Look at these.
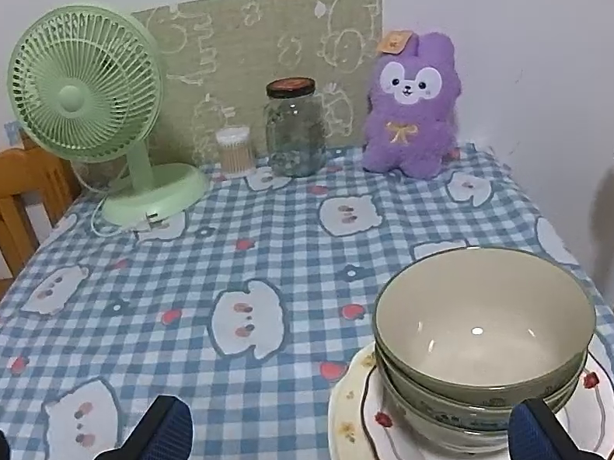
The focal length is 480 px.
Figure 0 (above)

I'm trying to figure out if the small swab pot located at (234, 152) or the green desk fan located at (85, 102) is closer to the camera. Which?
the green desk fan
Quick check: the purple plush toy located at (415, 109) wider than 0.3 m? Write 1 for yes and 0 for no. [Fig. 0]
0
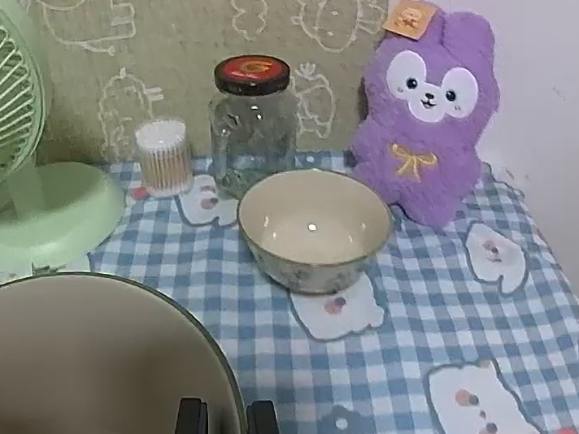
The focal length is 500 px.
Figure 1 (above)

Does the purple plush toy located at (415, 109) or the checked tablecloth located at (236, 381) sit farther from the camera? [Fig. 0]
the purple plush toy
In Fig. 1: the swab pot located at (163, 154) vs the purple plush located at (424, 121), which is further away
the swab pot
